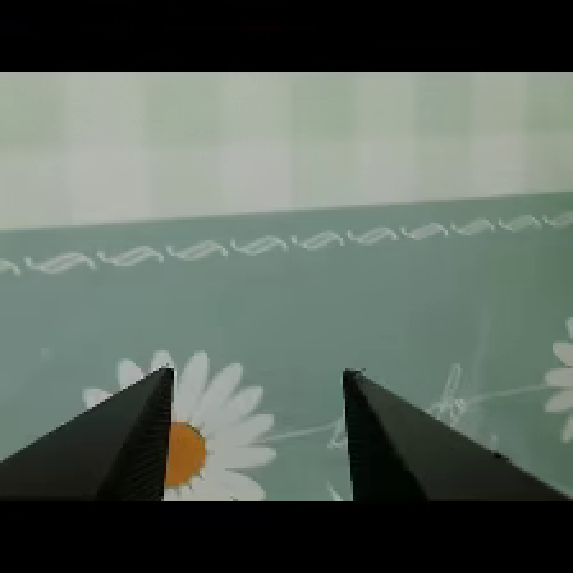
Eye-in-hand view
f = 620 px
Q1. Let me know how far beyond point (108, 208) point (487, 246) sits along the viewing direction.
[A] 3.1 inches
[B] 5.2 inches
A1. A

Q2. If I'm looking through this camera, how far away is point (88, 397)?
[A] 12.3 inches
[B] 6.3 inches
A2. A

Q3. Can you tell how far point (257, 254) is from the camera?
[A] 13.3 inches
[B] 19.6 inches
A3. A

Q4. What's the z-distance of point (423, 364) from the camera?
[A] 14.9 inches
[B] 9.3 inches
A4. A

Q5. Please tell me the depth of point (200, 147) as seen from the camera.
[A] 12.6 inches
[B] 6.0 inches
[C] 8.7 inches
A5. A

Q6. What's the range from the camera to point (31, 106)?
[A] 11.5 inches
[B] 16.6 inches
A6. A

